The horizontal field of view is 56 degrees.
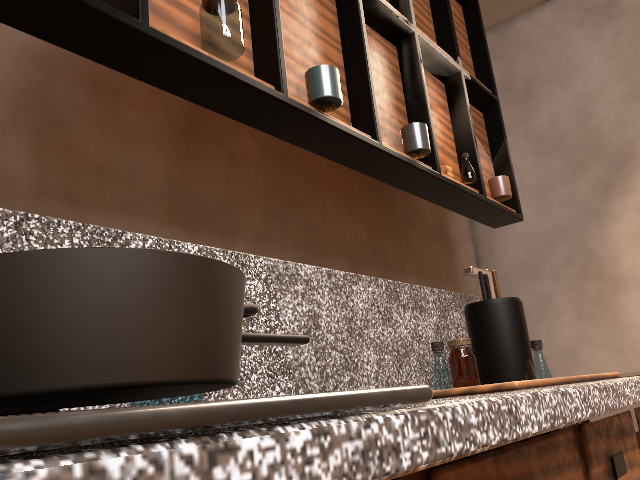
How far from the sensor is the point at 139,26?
3.553 feet

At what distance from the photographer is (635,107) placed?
3018mm

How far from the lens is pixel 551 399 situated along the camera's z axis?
0.743 metres

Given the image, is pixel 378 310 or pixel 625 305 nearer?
pixel 378 310

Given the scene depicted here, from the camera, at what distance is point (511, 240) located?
3.311 meters

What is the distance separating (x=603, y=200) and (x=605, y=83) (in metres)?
0.622

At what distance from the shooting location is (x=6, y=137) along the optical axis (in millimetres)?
1384

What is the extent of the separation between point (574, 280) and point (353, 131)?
1.969 meters

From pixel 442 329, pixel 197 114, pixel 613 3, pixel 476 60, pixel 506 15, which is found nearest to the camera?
pixel 197 114

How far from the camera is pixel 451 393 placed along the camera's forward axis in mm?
858

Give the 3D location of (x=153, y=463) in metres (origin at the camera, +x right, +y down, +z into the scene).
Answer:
(-0.079, 0.106, 0.285)

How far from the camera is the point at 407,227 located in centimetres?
285.6

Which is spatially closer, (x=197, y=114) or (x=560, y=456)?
(x=560, y=456)

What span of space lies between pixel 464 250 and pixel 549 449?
2283mm

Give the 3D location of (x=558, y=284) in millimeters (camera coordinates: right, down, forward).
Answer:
(1241, 231, 3121)

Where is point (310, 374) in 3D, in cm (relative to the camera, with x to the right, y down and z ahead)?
(-2.3, 32.9, 146.7)

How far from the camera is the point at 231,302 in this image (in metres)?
0.440

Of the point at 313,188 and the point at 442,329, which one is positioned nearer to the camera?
the point at 442,329

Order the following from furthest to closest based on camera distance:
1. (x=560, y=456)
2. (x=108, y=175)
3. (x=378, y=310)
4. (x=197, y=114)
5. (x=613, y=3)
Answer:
(x=613, y=3)
(x=197, y=114)
(x=378, y=310)
(x=108, y=175)
(x=560, y=456)

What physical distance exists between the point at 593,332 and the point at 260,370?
2229 millimetres

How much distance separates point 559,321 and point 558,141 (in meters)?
0.962

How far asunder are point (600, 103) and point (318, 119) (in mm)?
2238

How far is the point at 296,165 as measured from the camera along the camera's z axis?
226.5 centimetres
